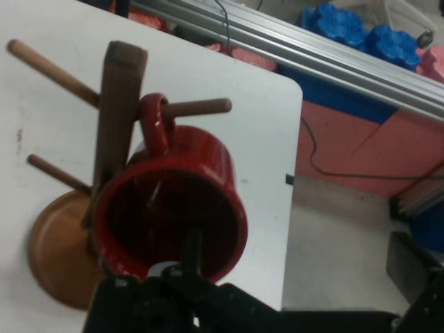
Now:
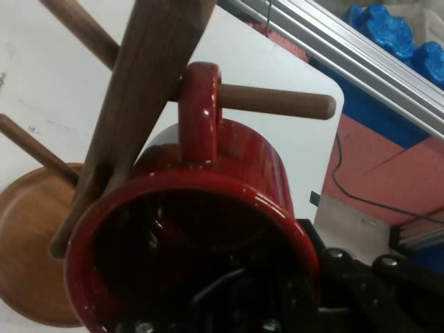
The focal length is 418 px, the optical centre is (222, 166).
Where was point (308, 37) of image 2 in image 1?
[267, 45]
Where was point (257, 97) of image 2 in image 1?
[187, 108]
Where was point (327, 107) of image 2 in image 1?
[225, 104]
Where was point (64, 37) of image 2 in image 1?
[60, 91]
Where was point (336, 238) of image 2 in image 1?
[339, 218]
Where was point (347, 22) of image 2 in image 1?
[299, 25]
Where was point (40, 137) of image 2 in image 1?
hidden
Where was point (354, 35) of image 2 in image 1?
[307, 35]
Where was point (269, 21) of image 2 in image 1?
[230, 39]
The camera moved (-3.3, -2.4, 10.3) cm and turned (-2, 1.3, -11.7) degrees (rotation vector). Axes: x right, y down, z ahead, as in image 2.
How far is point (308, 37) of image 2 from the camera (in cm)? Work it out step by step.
Same point in image 1: (267, 45)
Lens distortion: small
Without the rotation = (267, 45) rotated by (2, -1.3, 11.7) degrees = (283, 40)
Disparity in x = 283 - 308 = -25 px
Pixels from centre = 283 - 222 = 61 px
Depth = (focal length × move right - pixels from centre × move ahead) / disparity = (418 × (-3.3) - 61 × 10.3) / (-25) = (-1379.4 - 628.3) / (-25) = -2007.7 / (-25) = 80.3 cm
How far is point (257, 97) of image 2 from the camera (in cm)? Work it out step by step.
Same point in image 1: (187, 108)
Lens distortion: small
Without the rotation = (187, 108) rotated by (2, -1.3, 11.7) degrees = (191, 86)
Disparity in x = 191 - 257 = -66 px
Pixels from centre = 191 - 222 = -31 px
Depth = (focal length × move right - pixels from centre × move ahead) / disparity = (418 × (-3.3) - (-31) × 10.3) / (-66) = (-1379.4 - (-319.3)) / (-66) = -1060.1 / (-66) = 16.1 cm
